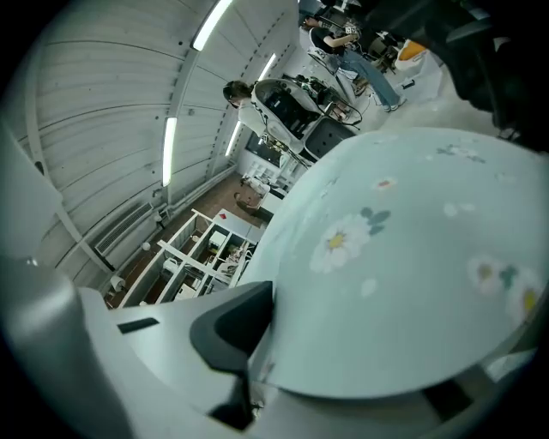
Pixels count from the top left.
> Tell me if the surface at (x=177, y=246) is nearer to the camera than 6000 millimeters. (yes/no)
Yes.
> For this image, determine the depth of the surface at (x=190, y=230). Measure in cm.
256.3 centimeters, roughly.
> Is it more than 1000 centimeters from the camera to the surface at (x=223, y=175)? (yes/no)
No.
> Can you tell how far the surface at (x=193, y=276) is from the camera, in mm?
The surface at (x=193, y=276) sits about 2140 millimeters away.
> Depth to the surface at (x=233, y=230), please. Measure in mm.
Roughly 2697 millimeters.
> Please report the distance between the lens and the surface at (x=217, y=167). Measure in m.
Looks like 4.379 meters.
